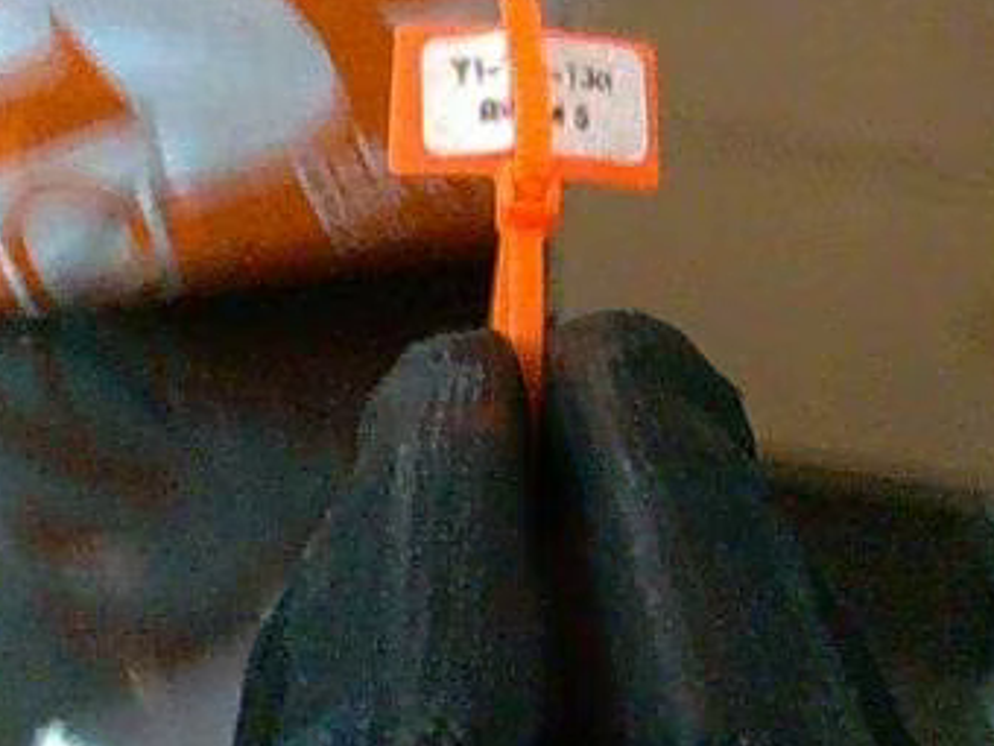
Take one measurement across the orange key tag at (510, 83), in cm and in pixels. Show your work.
Actual span ~ 2.6 cm
Opposite edges: (391, 149), (599, 36)
Span in the image = sqrt((599 - 391)**2 + (149 - 36)**2) = 237 px
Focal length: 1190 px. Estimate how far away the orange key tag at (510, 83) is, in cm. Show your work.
Depth = focal length * actual span / span in the image = 1190 * 2.6 / 237 = 13.1 cm
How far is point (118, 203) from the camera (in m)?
0.415
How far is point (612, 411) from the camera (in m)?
0.078
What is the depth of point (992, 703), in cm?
31.2
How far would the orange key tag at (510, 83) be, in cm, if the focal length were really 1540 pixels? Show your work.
Depth = focal length * actual span / span in the image = 1540 * 2.6 / 237 = 16.9 cm
